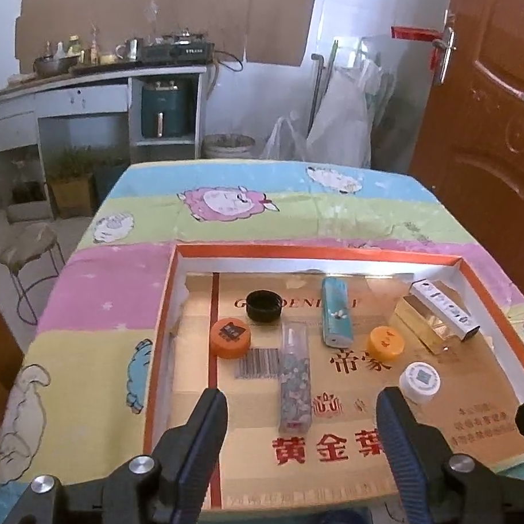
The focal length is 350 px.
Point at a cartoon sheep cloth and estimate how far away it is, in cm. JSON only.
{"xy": [228, 205], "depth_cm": 44.0}
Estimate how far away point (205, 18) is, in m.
1.390
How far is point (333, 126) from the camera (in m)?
1.356
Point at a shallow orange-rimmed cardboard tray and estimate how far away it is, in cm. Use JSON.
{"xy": [170, 317], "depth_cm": 26.3}
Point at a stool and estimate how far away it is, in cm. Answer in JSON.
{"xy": [30, 253], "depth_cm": 88.6}
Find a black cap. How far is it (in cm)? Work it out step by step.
Position in the image: (263, 305)
Edges: (244, 302), (281, 311)
Apparent span = √((281 - 244)² + (311 - 302)²) = 38 px
Physical span ≈ 3.2 cm
Depth = focal length × physical span / apparent span = 350 × 3.2 / 38 = 29.5 cm
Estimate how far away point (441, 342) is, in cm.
29.6
